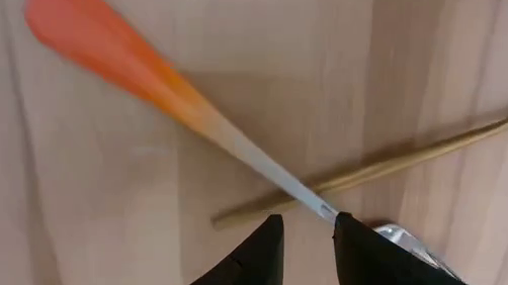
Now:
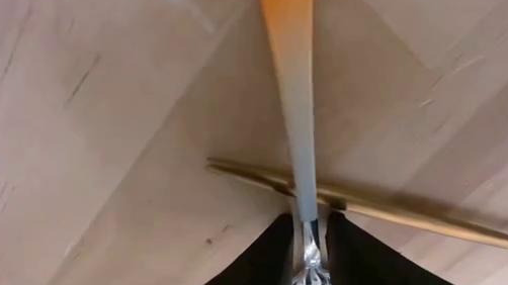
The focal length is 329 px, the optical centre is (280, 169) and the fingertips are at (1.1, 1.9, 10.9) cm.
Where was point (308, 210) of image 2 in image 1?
[312, 201]
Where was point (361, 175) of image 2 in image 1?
[329, 161]
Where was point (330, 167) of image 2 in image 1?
[304, 169]
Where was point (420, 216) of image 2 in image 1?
[395, 160]
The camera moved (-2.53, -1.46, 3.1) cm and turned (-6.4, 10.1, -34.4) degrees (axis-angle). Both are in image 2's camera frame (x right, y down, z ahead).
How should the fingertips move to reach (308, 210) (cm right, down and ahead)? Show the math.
Same point in image 1: (312, 201)
Lens distortion: small
Corrected for the turn = (312, 201) rotated by (6.4, -10.1, 34.4) degrees = (244, 162)
Shift in x = 244 - 308 = -64 px
Pixels from centre = 244 - 280 = -36 px
Depth = (focal length * move right - pixels from centre * move ahead) / shift = (329 * (-2.53) - (-36) * 3.1) / (-64) = (-832.37 - (-111.6)) / (-64) = -720.77 / (-64) = 11.3 cm
Right of the camera = (x - centre x) * depth / focal length = (308 - 280) * 11.3 / 329 = 1.0 cm
Down from the camera = (y - centre y) * depth / focal length = (210 - 169) * 11.3 / 329 = 1.4 cm
From the fingertips = (right, down, depth) - fingertips = (1.0, 1.4, 11.3) - (1.1, 1.9, 10.9) = (-0.1, -0.5, 0.4) cm
Between the fingers? yes
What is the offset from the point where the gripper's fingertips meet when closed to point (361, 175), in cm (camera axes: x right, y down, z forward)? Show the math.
Same point in image 1: (329, 161)
Lens distortion: small
Corrected for the turn = (329, 161) rotated by (6.4, -10.1, 34.4) degrees = (281, 139)
Shift in x = 281 - 361 = -80 px
Pixels from centre = 281 - 280 = 1 px
Depth = (focal length * move right - pixels from centre * move ahead) / shift = (329 * (-2.53) - 1 * 3.1) / (-80) = (-832.37 - 3.1) / (-80) = -835.47 / (-80) = 10.4 cm
Right of the camera = (x - centre x) * depth / focal length = (361 - 280) * 10.4 / 329 = 2.6 cm
Down from the camera = (y - centre y) * depth / focal length = (175 - 169) * 10.4 / 329 = 0.2 cm
From the fingertips = (right, down, depth) - fingertips = (2.6, 0.2, 10.4) - (1.1, 1.9, 10.9) = (1.5, -1.7, -0.5) cm
Between the fingers? maybe
